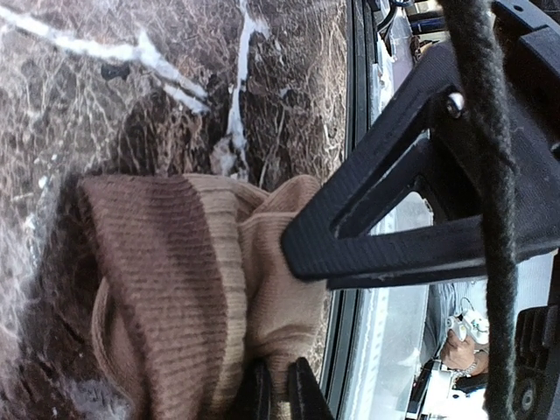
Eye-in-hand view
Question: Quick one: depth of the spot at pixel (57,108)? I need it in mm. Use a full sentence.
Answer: The depth of the spot at pixel (57,108) is 52 mm.

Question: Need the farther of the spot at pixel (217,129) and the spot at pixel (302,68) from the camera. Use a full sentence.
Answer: When the spot at pixel (217,129) and the spot at pixel (302,68) are compared by camera distance, the farther is the spot at pixel (302,68).

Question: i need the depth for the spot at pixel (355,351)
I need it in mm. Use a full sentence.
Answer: The distance between the lens and the spot at pixel (355,351) is 202 mm.

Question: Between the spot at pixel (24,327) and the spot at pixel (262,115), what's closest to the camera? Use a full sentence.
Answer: In this photo, of the spot at pixel (24,327) and the spot at pixel (262,115), the one closer to the camera is the spot at pixel (24,327).

